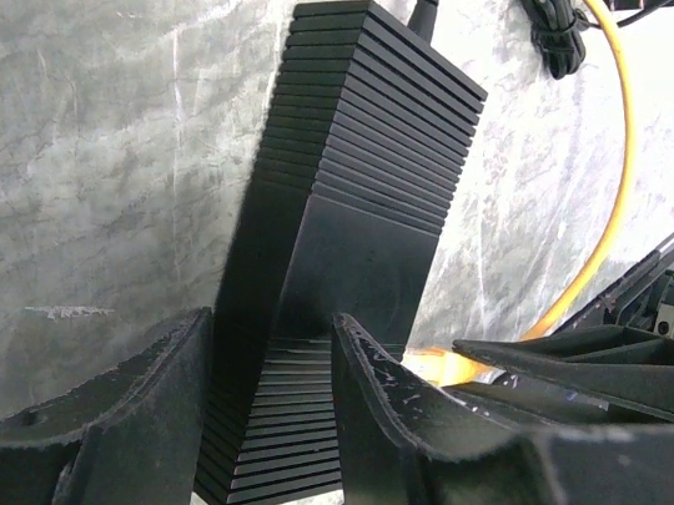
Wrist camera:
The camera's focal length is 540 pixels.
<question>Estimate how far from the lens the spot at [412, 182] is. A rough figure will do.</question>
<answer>17 centimetres</answer>
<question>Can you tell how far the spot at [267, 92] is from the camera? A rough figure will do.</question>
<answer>15 centimetres</answer>
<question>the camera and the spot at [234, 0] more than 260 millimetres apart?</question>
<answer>nope</answer>
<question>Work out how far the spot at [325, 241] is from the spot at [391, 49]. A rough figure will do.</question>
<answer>5 centimetres</answer>
